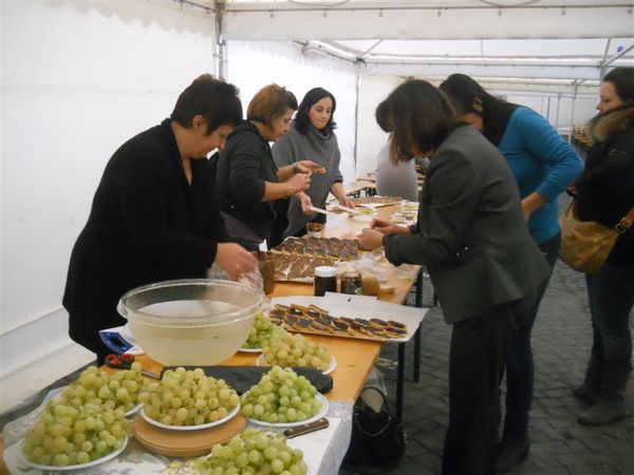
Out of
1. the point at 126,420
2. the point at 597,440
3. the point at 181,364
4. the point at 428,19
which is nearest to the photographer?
the point at 126,420

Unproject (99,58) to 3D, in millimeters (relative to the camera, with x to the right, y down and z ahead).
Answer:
(-1252, -1033, 3346)

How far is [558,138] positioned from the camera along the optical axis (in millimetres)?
2297

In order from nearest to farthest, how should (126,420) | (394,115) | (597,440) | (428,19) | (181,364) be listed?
(126,420) < (181,364) < (394,115) < (597,440) < (428,19)

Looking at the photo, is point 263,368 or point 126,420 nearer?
point 126,420

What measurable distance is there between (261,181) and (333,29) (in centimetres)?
222

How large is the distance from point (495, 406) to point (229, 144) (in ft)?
5.50

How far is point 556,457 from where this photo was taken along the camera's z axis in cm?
274

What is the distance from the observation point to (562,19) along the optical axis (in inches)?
163

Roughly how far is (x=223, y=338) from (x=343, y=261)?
151 cm

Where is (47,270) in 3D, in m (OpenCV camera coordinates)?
(-1.50, 0.19, 3.23)

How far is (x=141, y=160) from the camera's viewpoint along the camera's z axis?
1775 millimetres

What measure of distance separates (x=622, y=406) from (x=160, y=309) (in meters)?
2.61

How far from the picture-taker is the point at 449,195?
5.73 ft

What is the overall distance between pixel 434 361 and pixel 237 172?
1992 mm

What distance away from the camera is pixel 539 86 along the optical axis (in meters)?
13.6

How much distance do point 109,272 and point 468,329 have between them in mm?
1200

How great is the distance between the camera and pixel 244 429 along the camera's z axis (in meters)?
1.25

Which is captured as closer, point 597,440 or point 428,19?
point 597,440

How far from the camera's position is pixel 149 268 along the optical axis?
6.37 feet

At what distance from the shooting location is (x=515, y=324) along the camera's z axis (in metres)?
1.98

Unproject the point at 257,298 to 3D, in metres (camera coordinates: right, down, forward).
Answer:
(-0.16, 0.16, 1.55)

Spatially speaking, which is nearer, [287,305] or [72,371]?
[287,305]
